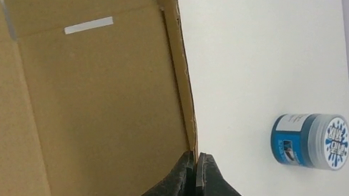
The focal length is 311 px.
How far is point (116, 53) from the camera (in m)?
0.19
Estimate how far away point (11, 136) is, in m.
0.20
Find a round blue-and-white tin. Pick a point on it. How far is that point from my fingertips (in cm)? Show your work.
Where the fingertips would meet: at (198, 161), depth ≈ 14.9 cm
Round blue-and-white tin: at (311, 141), depth ≈ 33.5 cm
Ahead = object depth - fingertip depth = 33.5 - 14.9 = 18.6 cm
Right of the fingertips ≈ 11.4 cm
Down from the fingertips ≈ 0.2 cm
Distance = √(ahead² + right² + down²) = √(18.6² + 11.4² + 0.2²) = 21.8 cm
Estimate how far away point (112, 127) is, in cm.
19.6
